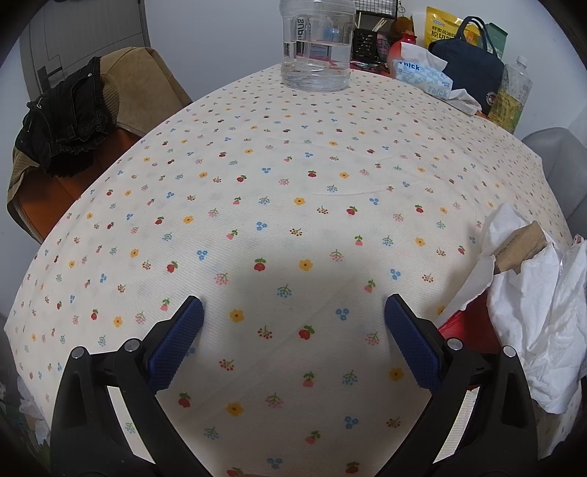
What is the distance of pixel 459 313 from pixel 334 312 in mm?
80

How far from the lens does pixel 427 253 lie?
0.434ft

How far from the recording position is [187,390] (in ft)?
0.277

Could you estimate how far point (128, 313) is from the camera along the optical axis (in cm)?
10.6

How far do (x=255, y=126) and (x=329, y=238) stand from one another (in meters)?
0.164

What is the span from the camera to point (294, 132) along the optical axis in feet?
0.715

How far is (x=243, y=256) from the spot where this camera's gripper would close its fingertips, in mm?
37

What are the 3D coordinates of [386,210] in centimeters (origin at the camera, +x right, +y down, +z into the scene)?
(6.8, -1.8, 15.4)

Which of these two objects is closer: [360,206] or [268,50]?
[360,206]

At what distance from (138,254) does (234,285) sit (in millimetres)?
78

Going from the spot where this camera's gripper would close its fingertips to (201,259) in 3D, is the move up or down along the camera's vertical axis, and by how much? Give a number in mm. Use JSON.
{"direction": "up", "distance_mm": 20}

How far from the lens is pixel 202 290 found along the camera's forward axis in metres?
0.119

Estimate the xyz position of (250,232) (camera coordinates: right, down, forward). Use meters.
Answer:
(-0.027, -0.002, 0.142)

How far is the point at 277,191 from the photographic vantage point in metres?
0.164

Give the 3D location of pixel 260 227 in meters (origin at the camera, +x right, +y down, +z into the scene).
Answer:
(-0.021, -0.005, 0.144)

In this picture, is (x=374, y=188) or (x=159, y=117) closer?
(x=374, y=188)

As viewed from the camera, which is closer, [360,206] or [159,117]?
[360,206]

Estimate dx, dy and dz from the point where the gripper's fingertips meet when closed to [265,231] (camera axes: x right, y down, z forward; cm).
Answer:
(-1.7, -3.7, 1.2)

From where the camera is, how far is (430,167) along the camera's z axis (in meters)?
0.189

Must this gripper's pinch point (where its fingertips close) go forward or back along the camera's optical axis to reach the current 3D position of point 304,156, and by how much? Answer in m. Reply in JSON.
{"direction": "forward", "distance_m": 0.060}

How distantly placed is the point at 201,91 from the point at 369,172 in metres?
1.373

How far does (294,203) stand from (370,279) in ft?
0.241

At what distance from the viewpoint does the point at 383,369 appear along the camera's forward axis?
9.3cm

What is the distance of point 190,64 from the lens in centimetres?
95.2

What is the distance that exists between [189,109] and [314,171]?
231mm

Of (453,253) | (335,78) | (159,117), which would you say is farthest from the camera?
(159,117)

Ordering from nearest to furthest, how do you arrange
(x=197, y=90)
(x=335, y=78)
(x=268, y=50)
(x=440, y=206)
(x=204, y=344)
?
(x=204, y=344) < (x=440, y=206) < (x=335, y=78) < (x=268, y=50) < (x=197, y=90)
